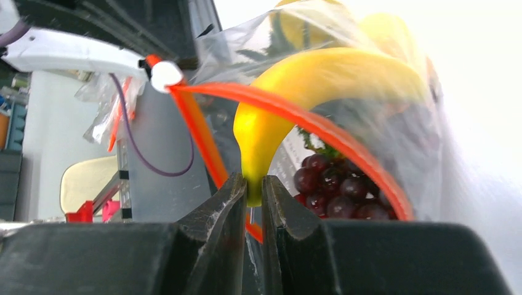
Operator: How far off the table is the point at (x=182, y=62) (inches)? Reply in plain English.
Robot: Its height is 9.4 inches.
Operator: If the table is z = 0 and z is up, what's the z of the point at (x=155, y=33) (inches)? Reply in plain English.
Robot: It's 9.9 inches up.
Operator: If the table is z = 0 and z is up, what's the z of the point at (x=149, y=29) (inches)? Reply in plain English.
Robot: Its height is 10.0 inches.
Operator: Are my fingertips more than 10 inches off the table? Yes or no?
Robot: No.
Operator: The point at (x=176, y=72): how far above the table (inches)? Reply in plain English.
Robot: It's 9.5 inches up.
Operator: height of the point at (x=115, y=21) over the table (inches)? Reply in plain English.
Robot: It's 10.5 inches up.
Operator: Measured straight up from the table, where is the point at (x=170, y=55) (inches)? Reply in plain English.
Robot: Its height is 9.6 inches.
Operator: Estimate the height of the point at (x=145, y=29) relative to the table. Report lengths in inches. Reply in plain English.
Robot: It's 10.1 inches up.
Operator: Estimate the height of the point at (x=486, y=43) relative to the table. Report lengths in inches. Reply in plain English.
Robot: It's 0.0 inches up.
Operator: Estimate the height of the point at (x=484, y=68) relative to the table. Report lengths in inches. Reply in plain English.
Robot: It's 0.0 inches up.
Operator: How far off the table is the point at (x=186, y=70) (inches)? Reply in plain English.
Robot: It's 9.2 inches up.
